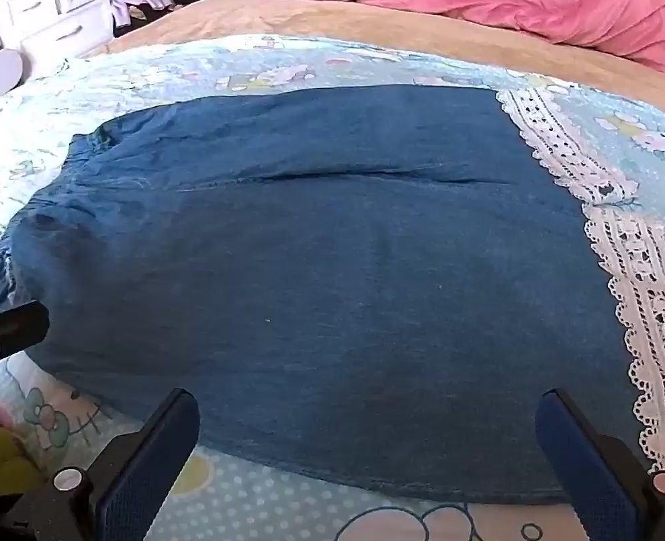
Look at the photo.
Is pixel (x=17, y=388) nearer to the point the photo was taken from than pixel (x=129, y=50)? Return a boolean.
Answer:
true
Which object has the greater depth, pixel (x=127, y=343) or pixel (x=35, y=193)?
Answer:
pixel (x=35, y=193)
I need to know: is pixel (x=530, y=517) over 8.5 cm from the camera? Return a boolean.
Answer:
true
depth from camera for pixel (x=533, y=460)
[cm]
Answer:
about 14.3 cm
